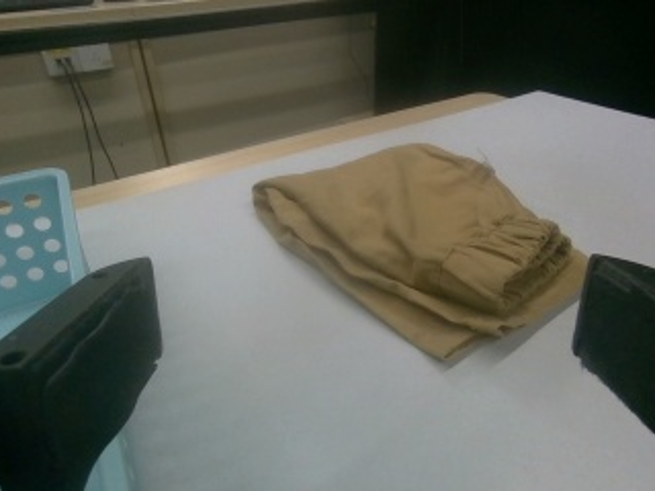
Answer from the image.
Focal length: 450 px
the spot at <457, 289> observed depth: 25.4 centimeters
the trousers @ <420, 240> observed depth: 28.7 centimeters
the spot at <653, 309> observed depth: 7.0 centimeters
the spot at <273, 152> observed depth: 53.6 centimeters
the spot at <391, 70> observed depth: 149.8 centimeters
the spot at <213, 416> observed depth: 21.5 centimeters
